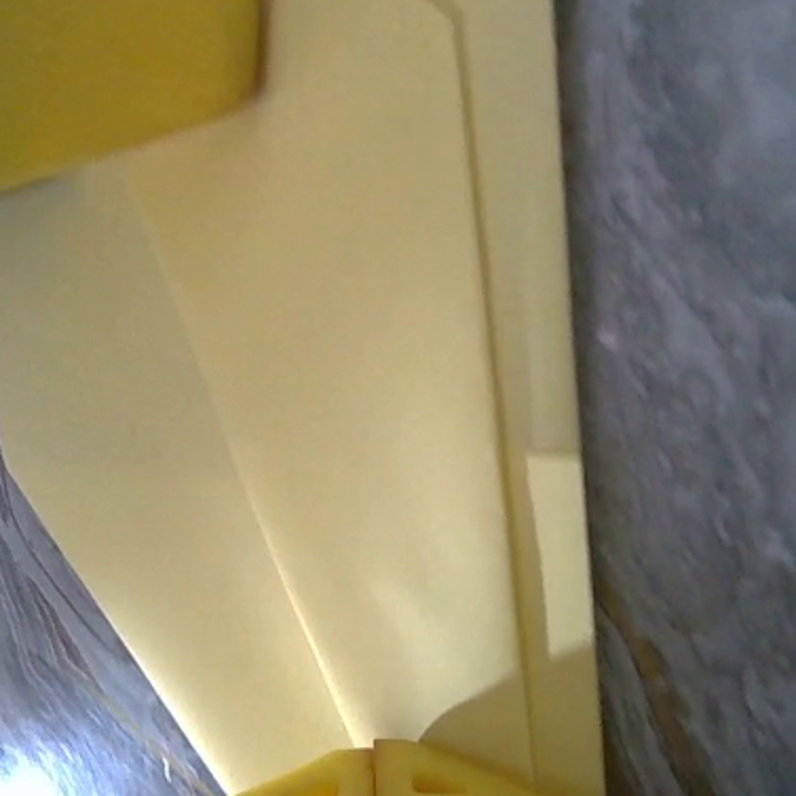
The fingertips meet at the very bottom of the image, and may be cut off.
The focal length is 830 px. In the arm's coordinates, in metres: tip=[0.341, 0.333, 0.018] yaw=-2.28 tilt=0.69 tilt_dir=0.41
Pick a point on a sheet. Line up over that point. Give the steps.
Sheet: at (324, 393)
Going straight down, the gripper lands at: (392, 779)
Gap right in the image ≈ -0.007 m
Gap up in the image ≈ 0.045 m
Image right, in the arm's axes = (cos(yaw), sin(yaw)) = (cos(-2.28), sin(-2.28)) = (-0.651, -0.759)
Image up, in the arm's axes = (-sin(yaw), cos(yaw)) = (0.759, -0.651)
Move = gap right · image right + gap up · image up = -0.007 · (-0.651, -0.759) + 0.045 · (0.759, -0.651) = (0.039, -0.024) m
New position = tip + move = (0.341, 0.333) + (0.039, -0.024) = (0.380, 0.309) m
Distance to move = √(0.039² + (-0.024)²) = 0.046 m
Lined up before the move (within 0.02 m)? 0.046 ≥ 0.02, so no
